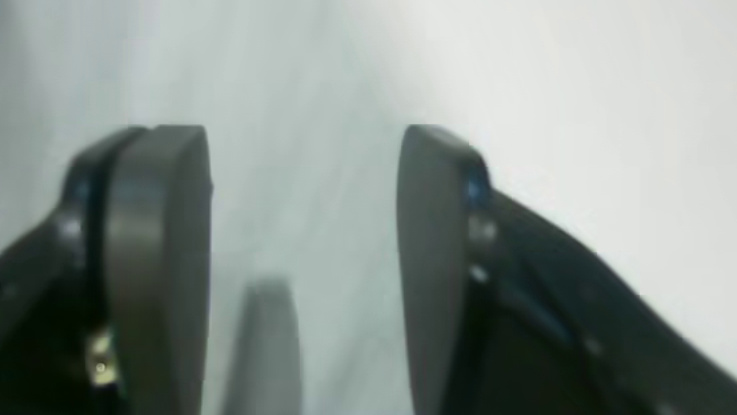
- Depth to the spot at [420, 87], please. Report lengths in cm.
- The camera is 18.9 cm from the spot at [420, 87].
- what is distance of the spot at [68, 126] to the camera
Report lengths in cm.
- Maybe 18.9 cm.
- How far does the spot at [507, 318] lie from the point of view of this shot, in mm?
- I'd say 81 mm.
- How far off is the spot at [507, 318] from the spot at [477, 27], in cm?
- About 12.6 cm apart.
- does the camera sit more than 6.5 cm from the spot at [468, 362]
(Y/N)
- Y
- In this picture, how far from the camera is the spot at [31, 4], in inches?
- Close to 7.7 in.
